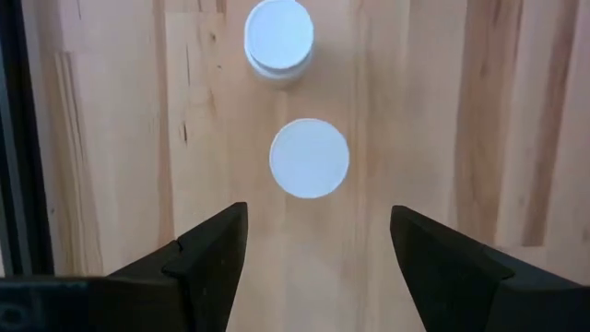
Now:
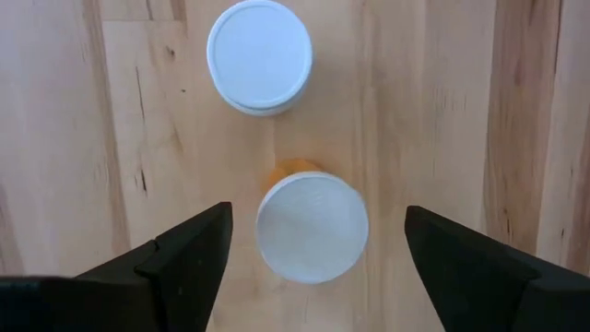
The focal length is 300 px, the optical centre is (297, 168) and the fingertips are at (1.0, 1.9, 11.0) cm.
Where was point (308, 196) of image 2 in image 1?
[307, 134]
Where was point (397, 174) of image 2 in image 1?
[382, 142]
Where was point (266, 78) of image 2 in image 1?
[283, 49]
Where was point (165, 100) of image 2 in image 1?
[206, 72]
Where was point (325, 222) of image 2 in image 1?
[318, 154]
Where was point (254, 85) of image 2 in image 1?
[274, 53]
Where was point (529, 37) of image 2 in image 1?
[493, 37]
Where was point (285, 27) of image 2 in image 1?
[296, 15]
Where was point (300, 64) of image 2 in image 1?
[306, 38]
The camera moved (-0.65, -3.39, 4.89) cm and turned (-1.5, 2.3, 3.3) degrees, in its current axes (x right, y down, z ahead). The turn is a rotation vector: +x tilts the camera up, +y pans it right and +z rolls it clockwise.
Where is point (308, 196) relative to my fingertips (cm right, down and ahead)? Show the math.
Match in image 1: (307, 134)
Lens distortion: small
Corrected for the turn = (307, 134) rotated by (1.5, -2.3, -3.3) degrees = (293, 126)
Parallax in y = 126 - 196 = -70 px
Pixels from centre = 126 - 168 = -42 px
Depth = (focal length * move down - pixels from centre * move ahead) / parallax = (300 * (-3.39) - (-42) * 4.89) / (-70) = (-1017 - (-205.38)) / (-70) = -811.62 / (-70) = 11.6 cm
Right of the camera = (x - centre x) * depth / focal length = (308 - 297) * 11.6 / 300 = 0.4 cm
Down from the camera = (y - centre y) * depth / focal length = (196 - 168) * 11.6 / 300 = 1.1 cm
Offset = (right, down, depth) - fingertips = (0.4, 1.1, 11.6) - (1.0, 1.9, 11.0) = (-0.6, -0.8, 0.6) cm
Between the fingers? maybe
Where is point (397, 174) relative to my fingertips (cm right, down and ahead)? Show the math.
Match in image 1: (382, 142)
Lens distortion: small
Corrected for the turn = (382, 142) rotated by (1.5, -2.3, -3.3) degrees = (368, 130)
Parallax in y = 130 - 174 = -44 px
Pixels from centre = 130 - 168 = -38 px
Depth = (focal length * move down - pixels from centre * move ahead) / parallax = (300 * (-3.39) - (-38) * 4.89) / (-44) = (-1017 - (-185.82)) / (-44) = -831.18 / (-44) = 18.9 cm
Right of the camera = (x - centre x) * depth / focal length = (397 - 297) * 18.9 / 300 = 6.3 cm
Down from the camera = (y - centre y) * depth / focal length = (174 - 168) * 18.9 / 300 = 0.4 cm
Offset = (right, down, depth) - fingertips = (6.3, 0.4, 18.9) - (1.0, 1.9, 11.0) = (5.3, -1.5, 7.9) cm
Between the fingers? no
